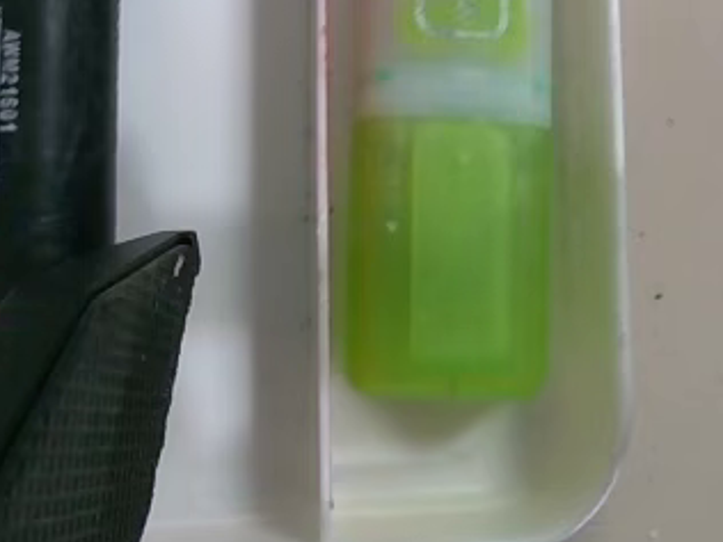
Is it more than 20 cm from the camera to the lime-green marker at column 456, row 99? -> No
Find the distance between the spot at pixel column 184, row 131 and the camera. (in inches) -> 5.0 in
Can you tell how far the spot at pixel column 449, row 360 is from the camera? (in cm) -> 12.1 cm
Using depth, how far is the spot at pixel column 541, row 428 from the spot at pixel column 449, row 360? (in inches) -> 0.7 in
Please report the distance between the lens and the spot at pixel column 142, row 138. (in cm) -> 12.8 cm
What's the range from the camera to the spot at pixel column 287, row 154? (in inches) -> 5.0 in
